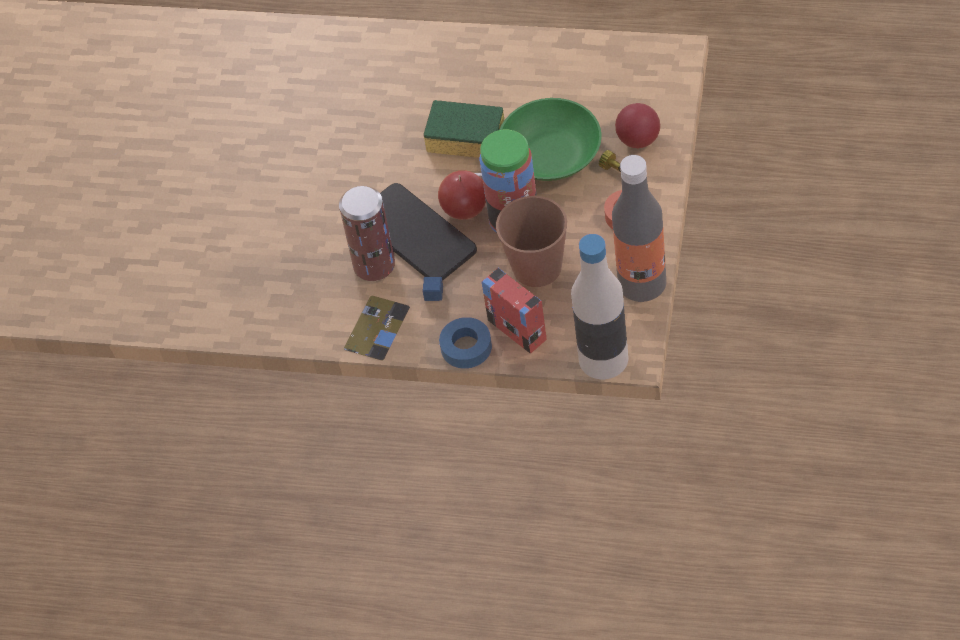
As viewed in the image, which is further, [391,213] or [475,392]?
[475,392]

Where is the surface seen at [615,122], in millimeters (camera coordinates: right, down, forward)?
(172, -251, 3285)

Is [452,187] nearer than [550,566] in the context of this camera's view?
Yes

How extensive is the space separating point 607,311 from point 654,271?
0.151 m

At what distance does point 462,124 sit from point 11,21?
67.8 cm

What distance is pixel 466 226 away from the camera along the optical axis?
3.254m

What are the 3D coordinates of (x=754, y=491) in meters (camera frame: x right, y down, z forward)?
(0.432, 0.270, 4.066)

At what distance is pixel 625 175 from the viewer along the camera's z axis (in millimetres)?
2987

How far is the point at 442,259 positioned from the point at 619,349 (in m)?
0.284

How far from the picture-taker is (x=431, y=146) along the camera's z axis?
331.5 cm

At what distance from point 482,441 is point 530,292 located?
43.73 inches

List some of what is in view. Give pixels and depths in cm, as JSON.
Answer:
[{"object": "sponge", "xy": [460, 127], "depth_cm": 330.1}, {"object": "jar", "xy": [505, 171], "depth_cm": 312.5}]

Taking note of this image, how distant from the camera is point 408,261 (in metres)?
3.223

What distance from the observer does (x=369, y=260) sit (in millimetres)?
3177

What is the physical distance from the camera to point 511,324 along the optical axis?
10.224ft

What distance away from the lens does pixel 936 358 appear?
4.177 metres

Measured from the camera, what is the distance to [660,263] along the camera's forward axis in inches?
122.71

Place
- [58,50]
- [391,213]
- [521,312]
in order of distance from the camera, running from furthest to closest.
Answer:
1. [58,50]
2. [391,213]
3. [521,312]
